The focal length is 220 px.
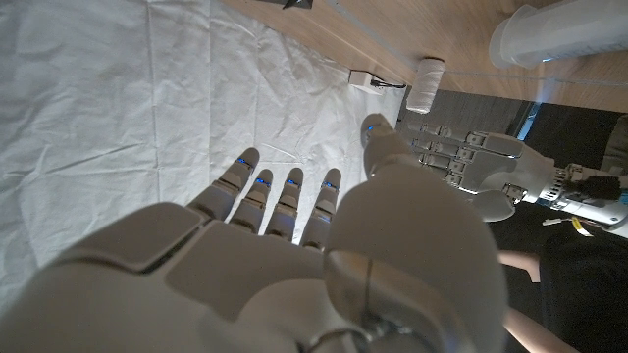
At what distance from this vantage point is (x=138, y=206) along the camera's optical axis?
49.3 centimetres

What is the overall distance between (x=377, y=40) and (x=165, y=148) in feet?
1.658

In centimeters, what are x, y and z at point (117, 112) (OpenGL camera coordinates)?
(-36.6, 12.2, -41.4)

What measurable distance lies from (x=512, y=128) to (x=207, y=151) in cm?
173.2

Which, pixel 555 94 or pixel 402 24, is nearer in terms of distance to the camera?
pixel 402 24

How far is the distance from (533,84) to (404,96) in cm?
58.9

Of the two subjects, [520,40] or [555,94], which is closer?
[520,40]

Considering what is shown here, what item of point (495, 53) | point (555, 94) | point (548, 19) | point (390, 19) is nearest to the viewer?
point (548, 19)

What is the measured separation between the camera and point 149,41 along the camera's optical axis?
411 millimetres

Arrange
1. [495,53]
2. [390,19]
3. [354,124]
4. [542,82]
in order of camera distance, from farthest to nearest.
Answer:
1. [354,124]
2. [542,82]
3. [390,19]
4. [495,53]

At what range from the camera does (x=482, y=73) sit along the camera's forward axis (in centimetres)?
46.8

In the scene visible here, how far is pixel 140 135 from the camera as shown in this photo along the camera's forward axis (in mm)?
451

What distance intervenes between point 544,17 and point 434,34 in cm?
15.8

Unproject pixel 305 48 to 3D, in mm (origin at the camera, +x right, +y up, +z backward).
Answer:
(-12, 357, -631)

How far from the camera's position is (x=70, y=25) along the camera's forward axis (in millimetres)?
341

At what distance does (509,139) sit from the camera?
1.018 feet

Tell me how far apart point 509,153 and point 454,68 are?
26.5 cm

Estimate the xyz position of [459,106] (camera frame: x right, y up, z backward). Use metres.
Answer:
(1.010, 0.469, -1.467)

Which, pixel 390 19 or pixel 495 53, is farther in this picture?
pixel 390 19

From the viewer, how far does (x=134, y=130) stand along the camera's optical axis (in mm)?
442

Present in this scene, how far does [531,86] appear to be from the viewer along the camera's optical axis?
18.47 inches

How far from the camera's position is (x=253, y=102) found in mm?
582

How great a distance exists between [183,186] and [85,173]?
0.567 feet
